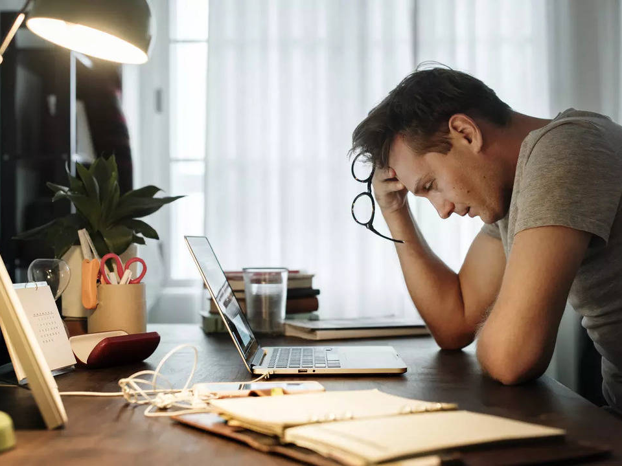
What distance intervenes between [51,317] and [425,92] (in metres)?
0.87

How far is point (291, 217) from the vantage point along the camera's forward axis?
3.15 meters

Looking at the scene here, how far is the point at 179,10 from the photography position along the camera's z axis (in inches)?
127

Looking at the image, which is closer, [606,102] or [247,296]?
[247,296]

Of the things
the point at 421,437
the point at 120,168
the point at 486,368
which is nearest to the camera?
the point at 421,437

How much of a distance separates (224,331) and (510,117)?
0.86m

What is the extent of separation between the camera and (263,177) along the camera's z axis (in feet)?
10.4

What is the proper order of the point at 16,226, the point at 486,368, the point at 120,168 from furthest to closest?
the point at 120,168 → the point at 16,226 → the point at 486,368

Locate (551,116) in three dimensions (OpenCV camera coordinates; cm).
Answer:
(120, -58, 316)

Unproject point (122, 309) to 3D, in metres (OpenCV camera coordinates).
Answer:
(-0.37, 0.15, 1.21)

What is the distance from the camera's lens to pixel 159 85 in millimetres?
3181

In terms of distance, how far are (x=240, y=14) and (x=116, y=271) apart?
7.46 feet

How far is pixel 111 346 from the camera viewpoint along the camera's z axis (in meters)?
1.03

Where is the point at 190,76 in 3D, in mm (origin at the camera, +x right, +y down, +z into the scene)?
(-623, -807, 3226)

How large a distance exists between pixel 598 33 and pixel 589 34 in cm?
4

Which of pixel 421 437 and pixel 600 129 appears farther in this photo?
pixel 600 129

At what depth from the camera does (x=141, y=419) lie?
0.72 metres

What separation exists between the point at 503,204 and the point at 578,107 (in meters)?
2.08

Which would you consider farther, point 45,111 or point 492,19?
point 492,19

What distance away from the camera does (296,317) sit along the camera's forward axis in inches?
68.0

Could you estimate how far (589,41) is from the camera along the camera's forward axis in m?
3.18

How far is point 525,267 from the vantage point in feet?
3.13

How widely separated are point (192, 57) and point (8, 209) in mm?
1667
